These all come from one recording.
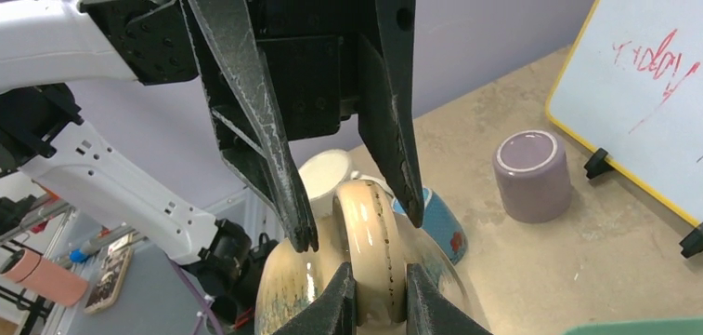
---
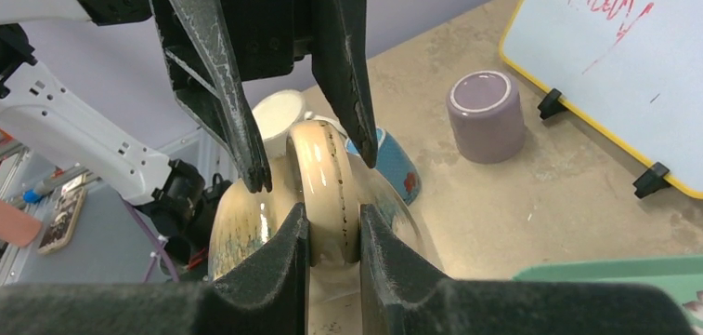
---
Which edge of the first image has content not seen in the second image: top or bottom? Top.
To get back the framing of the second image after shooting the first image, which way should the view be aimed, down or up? Down.
